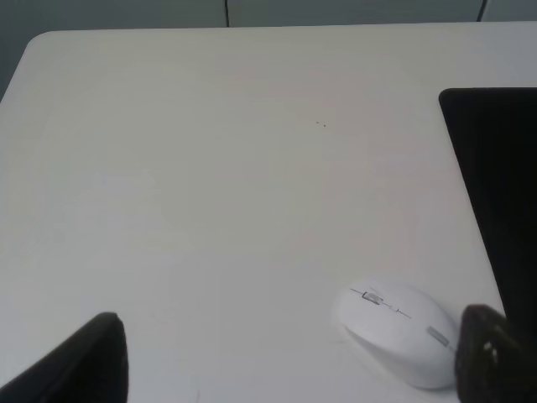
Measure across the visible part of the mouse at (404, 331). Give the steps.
True size ≈ 6.2 cm
Opposite edges: (379, 362), (431, 299)
Size in pixels = √((431 − 379)² + (362 − 299)²) = 82 px
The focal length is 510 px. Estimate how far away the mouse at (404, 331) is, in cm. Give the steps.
Depth = focal length × true size / size in pixels = 510 × 6.2 / 82 = 38.6 cm
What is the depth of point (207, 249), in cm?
44.4
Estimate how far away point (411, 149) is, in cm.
52.2
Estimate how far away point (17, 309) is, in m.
0.408
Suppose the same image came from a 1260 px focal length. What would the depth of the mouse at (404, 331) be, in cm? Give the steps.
Depth = focal length × true size / size in pixels = 1260 × 6.2 / 82 = 95.3 cm
